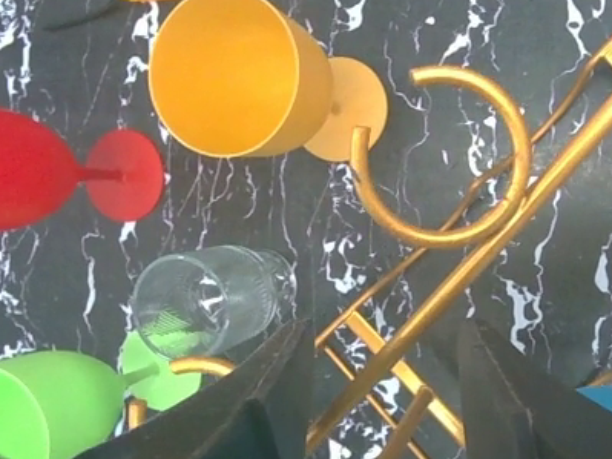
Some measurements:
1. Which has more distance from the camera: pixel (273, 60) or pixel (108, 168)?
pixel (108, 168)
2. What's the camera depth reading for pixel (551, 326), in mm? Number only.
437
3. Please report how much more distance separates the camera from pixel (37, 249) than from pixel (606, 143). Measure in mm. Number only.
185
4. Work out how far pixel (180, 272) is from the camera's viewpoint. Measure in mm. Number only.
444
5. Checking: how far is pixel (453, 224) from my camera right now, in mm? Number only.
460
